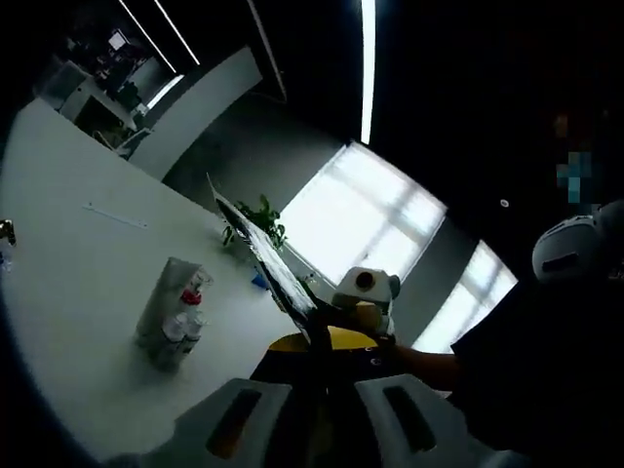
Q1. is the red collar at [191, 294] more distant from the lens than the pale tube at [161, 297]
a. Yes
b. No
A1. a

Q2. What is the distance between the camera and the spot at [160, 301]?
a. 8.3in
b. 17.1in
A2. a

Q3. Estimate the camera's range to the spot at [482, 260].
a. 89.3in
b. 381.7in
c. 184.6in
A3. a

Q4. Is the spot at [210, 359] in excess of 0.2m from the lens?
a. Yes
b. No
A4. a

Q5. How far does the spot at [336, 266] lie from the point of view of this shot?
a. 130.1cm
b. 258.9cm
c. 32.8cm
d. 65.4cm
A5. b

